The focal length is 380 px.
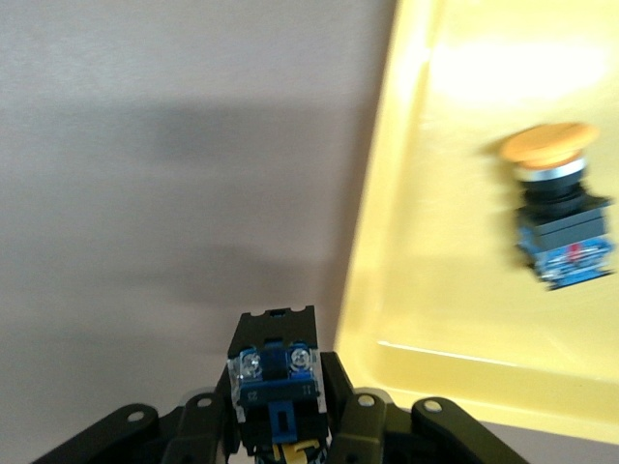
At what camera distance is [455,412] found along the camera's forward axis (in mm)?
108

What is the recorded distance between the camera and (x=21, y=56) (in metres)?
0.209

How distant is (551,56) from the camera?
186 mm

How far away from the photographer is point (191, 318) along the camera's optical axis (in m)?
0.256

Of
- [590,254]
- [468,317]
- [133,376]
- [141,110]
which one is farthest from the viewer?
[133,376]

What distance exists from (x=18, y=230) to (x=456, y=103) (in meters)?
0.283

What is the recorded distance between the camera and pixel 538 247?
0.193m

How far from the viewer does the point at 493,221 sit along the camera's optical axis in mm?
217

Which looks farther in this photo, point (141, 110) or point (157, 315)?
point (157, 315)

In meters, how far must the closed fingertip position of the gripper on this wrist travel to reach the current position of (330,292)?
0.083

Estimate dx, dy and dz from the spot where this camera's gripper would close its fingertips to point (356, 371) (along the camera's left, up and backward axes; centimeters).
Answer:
(-3.8, -2.3, -6.1)

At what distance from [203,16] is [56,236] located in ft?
0.551

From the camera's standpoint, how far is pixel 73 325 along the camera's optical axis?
0.267 meters

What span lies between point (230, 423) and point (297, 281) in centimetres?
12.3

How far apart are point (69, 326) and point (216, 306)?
0.371 ft

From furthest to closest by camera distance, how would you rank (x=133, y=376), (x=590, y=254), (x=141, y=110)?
(x=133, y=376)
(x=141, y=110)
(x=590, y=254)

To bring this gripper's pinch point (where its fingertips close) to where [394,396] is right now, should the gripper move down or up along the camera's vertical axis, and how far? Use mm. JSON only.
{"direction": "down", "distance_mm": 41}

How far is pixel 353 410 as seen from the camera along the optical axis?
0.109 metres

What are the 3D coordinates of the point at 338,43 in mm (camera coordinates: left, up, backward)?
(-14, 98, -192)

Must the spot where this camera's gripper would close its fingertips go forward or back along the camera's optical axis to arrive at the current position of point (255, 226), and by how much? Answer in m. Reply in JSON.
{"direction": "forward", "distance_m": 0.066}

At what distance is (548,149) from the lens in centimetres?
17.5

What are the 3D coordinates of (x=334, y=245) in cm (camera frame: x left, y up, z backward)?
(-1.4, -0.7, -22.9)

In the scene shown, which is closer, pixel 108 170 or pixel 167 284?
pixel 108 170

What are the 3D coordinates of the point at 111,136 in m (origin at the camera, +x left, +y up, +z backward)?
(0.118, 0.057, -0.220)

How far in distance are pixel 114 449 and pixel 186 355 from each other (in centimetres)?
17.8

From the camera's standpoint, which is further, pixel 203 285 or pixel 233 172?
pixel 203 285
